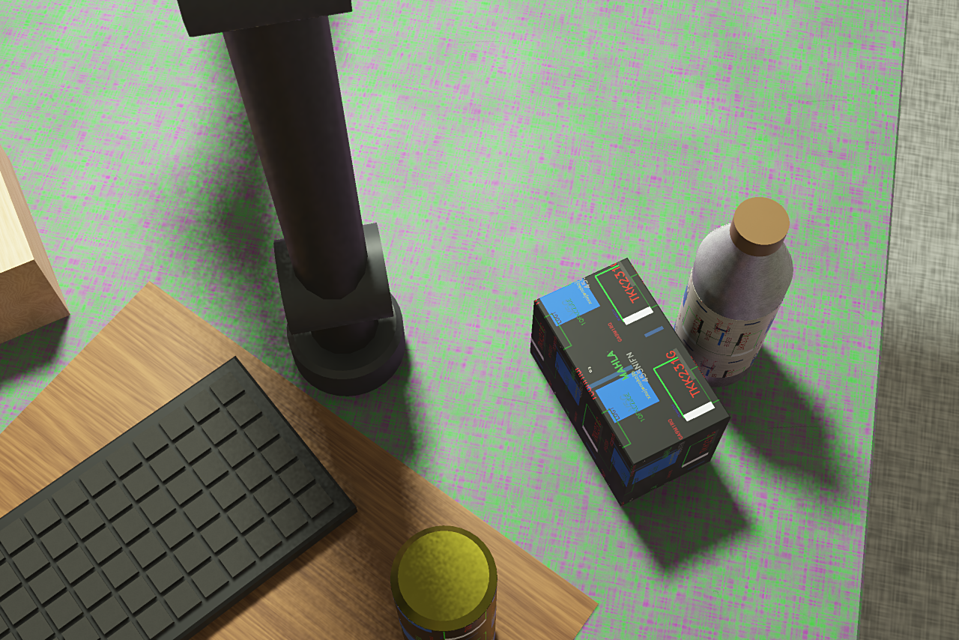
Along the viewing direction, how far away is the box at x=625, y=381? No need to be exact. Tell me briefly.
73 centimeters.

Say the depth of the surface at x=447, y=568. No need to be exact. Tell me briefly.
I'd estimate 62 centimeters.

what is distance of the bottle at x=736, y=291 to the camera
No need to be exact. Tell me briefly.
Approximately 70 centimeters.

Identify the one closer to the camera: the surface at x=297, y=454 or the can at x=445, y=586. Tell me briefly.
The can at x=445, y=586, I think.

